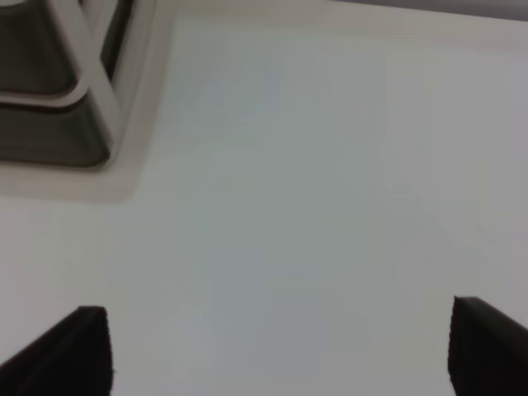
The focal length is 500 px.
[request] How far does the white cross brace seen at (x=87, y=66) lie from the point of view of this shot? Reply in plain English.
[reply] About 33.6 cm from the camera.
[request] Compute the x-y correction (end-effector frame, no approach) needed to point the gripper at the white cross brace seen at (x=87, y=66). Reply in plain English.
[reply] The move is 11.3 cm to the left and 2.5 cm up.
